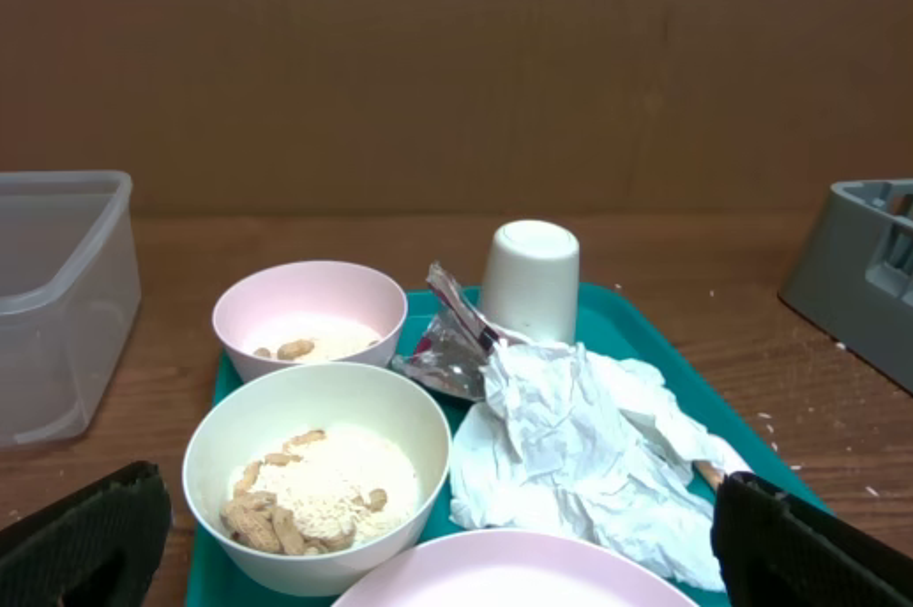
**Question:** Which lateral direction increases the gripper's distance from the plate at (495, 569)? Answer in JSON.
**Answer:** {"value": "left"}

**Question:** Is the teal tray at (620, 334) currently to the left of your hand? Answer in JSON.
**Answer:** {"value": false}

**Question:** Gripper should close in on the plate at (495, 569). Down or up in the image? Answer in JSON.
**Answer:** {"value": "down"}

